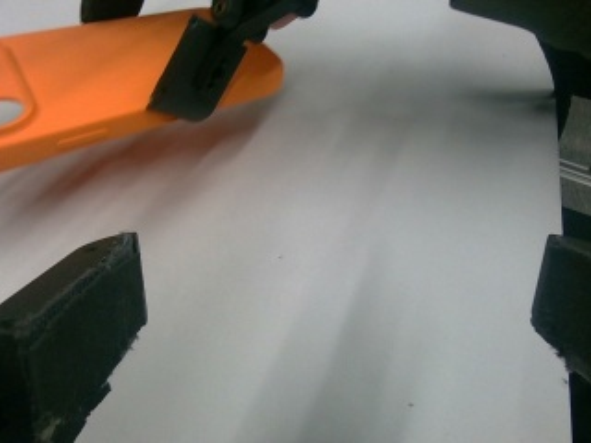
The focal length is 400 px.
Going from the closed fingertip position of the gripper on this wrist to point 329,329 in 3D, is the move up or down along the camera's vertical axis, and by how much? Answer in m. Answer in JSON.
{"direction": "down", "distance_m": 0.038}

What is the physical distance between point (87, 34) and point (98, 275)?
16.0cm

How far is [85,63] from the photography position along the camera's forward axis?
6.66 inches

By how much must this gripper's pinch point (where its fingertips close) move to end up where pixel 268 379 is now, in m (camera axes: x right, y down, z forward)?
(-0.022, 0.053, 0.040)

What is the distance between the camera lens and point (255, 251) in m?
0.188

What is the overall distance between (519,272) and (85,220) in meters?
0.211

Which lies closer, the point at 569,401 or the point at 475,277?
the point at 569,401

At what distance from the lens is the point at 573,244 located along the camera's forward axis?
0.074 m

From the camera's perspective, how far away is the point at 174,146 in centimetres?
22.7

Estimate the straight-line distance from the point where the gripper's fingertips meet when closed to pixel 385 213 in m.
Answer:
0.105

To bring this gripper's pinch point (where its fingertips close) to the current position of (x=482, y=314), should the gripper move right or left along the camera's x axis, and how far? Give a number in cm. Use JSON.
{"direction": "right", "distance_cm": 7.3}

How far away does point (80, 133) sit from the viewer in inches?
5.78

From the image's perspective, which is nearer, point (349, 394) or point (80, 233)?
point (349, 394)

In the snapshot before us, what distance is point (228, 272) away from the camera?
0.180 meters

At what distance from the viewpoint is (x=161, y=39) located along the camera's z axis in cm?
19.1

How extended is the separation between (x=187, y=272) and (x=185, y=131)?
0.314 ft

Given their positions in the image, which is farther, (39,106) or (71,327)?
(39,106)

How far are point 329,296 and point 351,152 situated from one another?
0.098 meters

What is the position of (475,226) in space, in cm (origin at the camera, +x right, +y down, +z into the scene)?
(9.6, 0.2, 21.1)

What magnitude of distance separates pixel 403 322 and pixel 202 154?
13.9 cm

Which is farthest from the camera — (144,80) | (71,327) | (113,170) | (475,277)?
(113,170)

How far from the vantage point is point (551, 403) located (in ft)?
0.512

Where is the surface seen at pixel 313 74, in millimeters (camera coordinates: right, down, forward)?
(13, -105, 287)

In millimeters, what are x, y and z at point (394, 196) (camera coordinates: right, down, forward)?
(54, -14, 219)

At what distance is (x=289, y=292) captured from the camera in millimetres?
177

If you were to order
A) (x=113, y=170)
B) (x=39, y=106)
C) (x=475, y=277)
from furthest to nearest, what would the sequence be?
(x=113, y=170), (x=475, y=277), (x=39, y=106)

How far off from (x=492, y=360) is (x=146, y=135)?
8.25 inches
